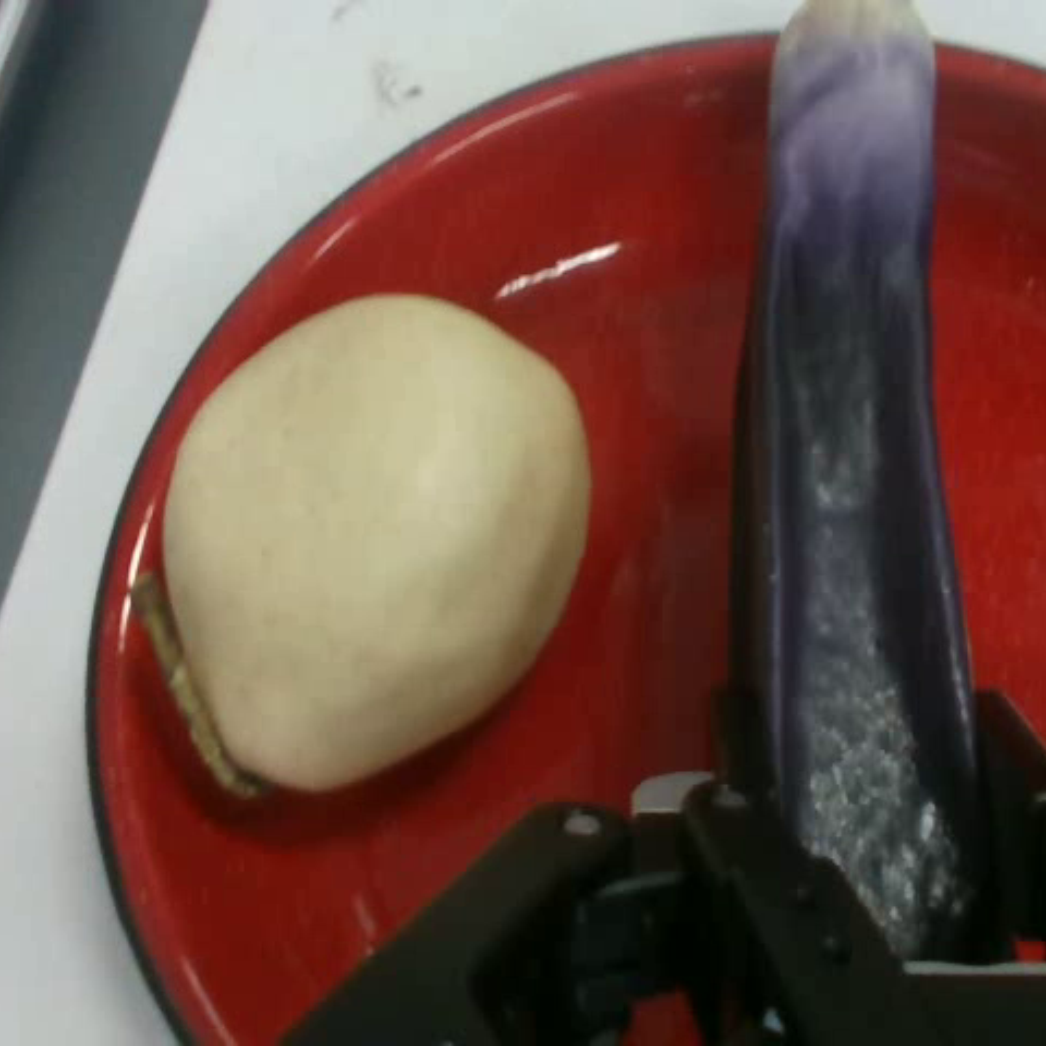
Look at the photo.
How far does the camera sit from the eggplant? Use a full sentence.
The eggplant sits 18.6 cm from the camera.

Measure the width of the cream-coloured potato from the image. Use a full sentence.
The cream-coloured potato measures 8.4 cm across.

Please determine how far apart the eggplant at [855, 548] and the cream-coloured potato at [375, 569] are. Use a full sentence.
The cream-coloured potato lies at a distance from the eggplant of about 7.7 cm.

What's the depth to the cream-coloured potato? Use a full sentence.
In camera coordinates, the cream-coloured potato has a depth of 21.1 cm.

